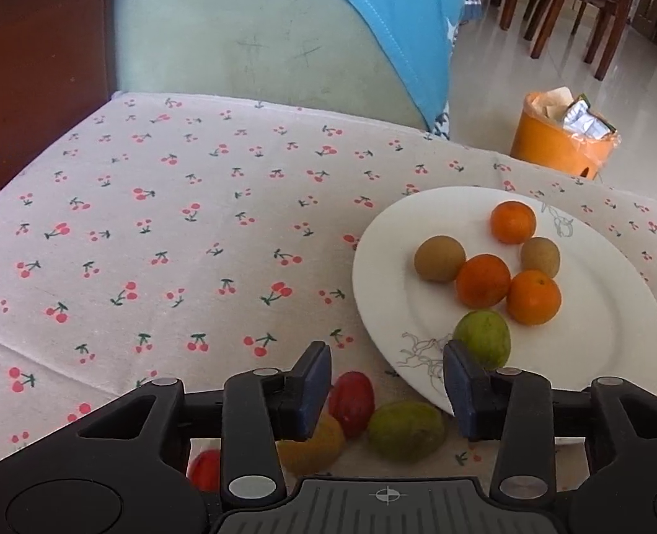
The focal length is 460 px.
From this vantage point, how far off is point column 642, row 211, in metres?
0.36 metres.
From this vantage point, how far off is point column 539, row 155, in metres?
0.74 metres.
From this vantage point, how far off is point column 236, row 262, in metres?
0.27 metres.
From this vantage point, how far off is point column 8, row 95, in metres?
0.27 metres.
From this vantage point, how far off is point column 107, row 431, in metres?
0.08 metres.
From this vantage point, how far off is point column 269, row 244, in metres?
0.28 metres.
